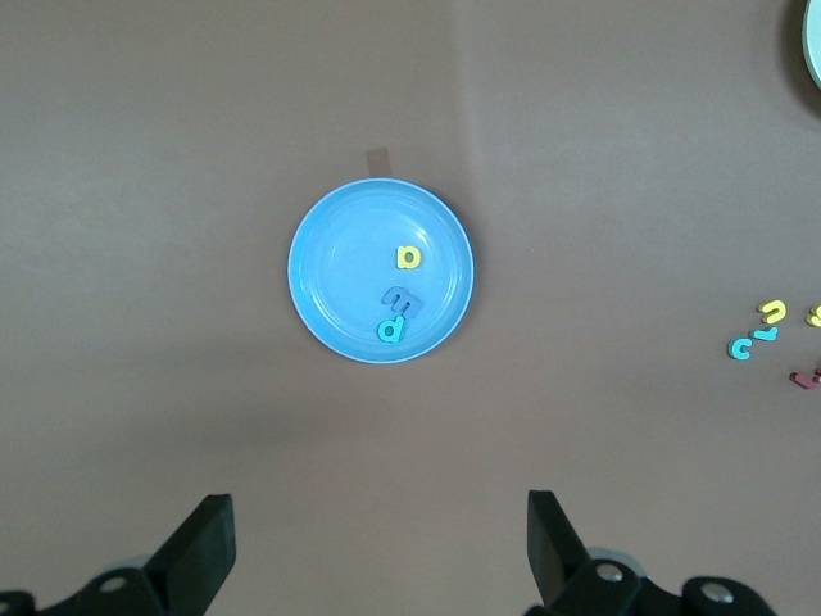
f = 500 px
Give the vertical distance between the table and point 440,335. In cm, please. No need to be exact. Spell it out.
Two centimetres.
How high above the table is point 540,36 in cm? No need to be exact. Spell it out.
Zero centimetres.
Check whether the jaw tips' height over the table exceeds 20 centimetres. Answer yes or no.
Yes.
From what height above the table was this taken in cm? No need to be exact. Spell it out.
Fifty-five centimetres.
